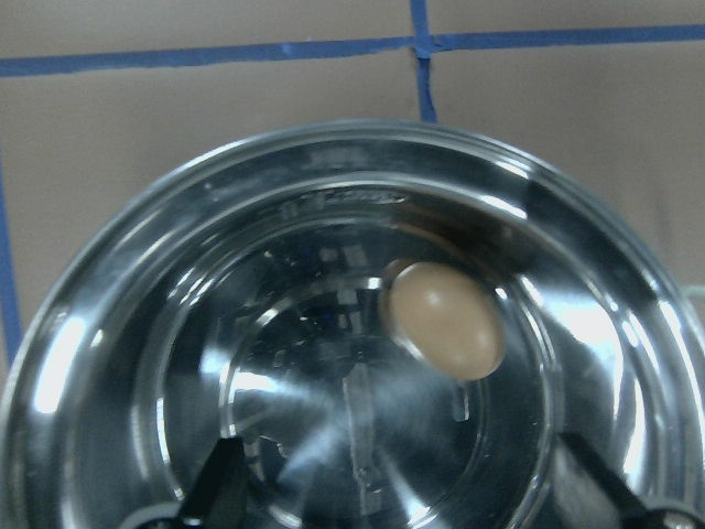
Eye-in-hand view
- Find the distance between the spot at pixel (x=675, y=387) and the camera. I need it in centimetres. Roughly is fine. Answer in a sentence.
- The distance between the lens and the spot at pixel (x=675, y=387) is 18 centimetres.
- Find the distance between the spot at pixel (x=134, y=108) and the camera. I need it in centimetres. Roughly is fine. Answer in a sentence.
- The distance between the lens and the spot at pixel (x=134, y=108) is 28 centimetres.
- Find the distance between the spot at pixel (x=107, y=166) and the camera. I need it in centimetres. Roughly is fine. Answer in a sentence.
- The distance between the lens and the spot at pixel (x=107, y=166) is 28 centimetres.
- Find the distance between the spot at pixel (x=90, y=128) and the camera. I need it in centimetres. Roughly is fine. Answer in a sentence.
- The distance between the lens and the spot at pixel (x=90, y=128) is 28 centimetres.
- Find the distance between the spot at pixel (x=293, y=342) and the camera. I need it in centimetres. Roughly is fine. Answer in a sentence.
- The distance between the lens and the spot at pixel (x=293, y=342) is 25 centimetres.
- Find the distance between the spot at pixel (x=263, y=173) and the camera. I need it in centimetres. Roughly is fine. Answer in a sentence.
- The distance between the lens and the spot at pixel (x=263, y=173) is 17 centimetres.
